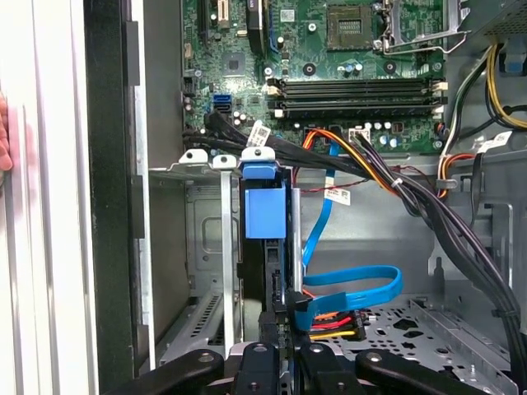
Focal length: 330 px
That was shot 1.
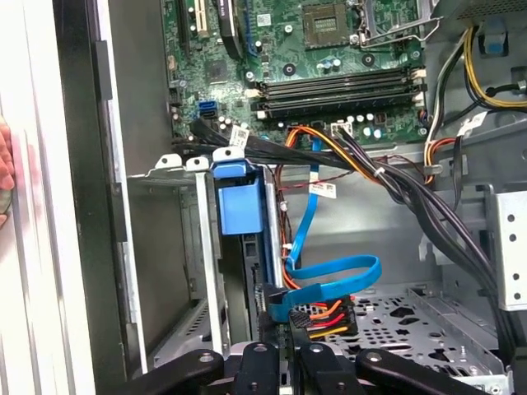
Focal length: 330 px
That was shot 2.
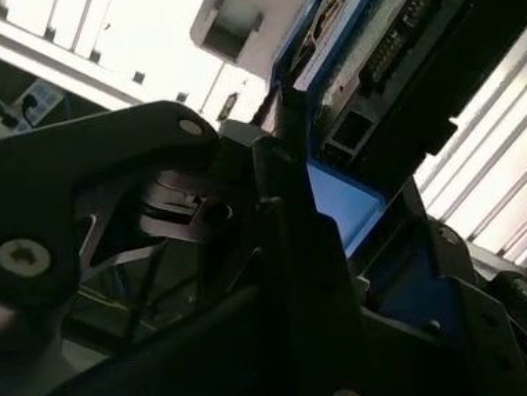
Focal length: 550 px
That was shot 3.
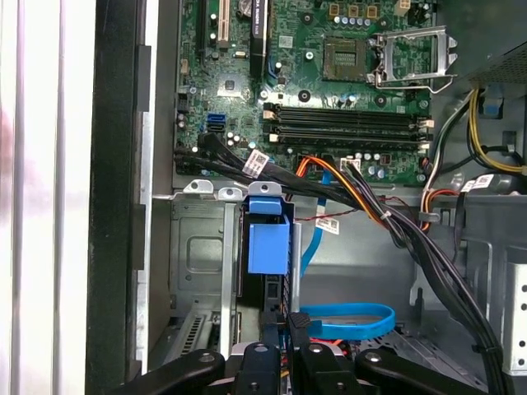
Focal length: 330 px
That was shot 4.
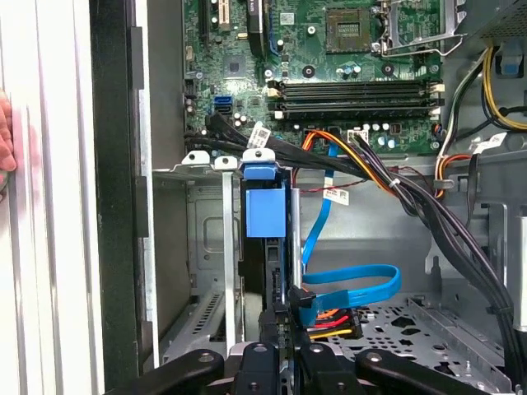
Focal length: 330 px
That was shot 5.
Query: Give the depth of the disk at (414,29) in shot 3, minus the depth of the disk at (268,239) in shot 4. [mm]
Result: -60mm.
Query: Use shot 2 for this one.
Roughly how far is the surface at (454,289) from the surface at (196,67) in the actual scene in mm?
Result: Approximately 322mm.
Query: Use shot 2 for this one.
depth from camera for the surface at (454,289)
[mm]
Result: Approximately 292mm.
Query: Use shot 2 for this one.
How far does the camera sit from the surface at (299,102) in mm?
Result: Approximately 307mm.
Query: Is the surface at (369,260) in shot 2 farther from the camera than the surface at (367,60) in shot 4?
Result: No.
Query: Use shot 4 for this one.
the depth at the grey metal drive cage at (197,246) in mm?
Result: Approximately 321mm.
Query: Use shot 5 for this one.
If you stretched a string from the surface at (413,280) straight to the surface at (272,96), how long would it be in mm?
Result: Approximately 231mm.
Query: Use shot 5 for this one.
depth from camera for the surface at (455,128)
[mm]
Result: Approximately 305mm.
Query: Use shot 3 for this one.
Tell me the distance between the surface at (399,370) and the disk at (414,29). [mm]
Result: Approximately 69mm.
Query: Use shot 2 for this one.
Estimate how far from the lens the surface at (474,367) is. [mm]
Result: Approximately 186mm.
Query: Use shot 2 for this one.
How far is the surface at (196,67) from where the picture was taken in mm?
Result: Approximately 323mm.
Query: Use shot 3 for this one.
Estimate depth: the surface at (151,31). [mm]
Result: Approximately 458mm.
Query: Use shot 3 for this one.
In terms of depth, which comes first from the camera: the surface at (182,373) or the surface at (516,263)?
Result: The surface at (182,373).
